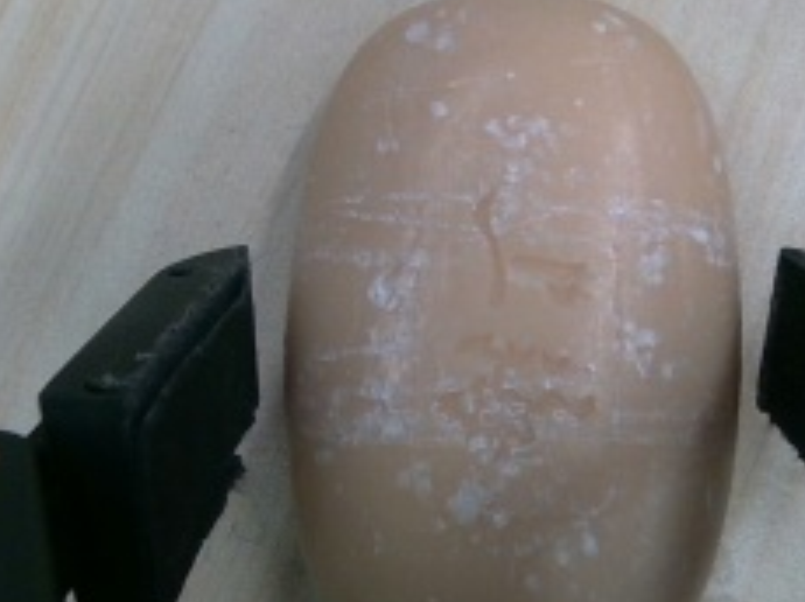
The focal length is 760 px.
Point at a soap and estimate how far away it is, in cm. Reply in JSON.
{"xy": [512, 320], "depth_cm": 8.9}
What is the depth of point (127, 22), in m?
0.123
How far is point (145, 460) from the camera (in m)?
0.065
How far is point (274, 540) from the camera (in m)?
0.113
